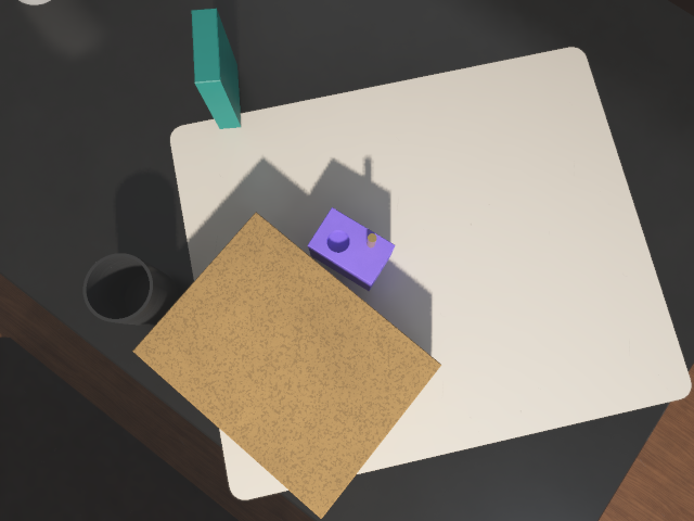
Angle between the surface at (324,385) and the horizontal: 0 degrees
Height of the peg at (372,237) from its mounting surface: 2.2 cm
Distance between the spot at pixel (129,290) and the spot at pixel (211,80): 20.5 cm
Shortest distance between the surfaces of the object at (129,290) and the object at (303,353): 1.0 cm
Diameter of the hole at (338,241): 2.0 cm
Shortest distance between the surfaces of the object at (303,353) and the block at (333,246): 0.6 cm
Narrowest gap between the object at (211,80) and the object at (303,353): 10.3 cm
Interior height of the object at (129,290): 7.2 cm
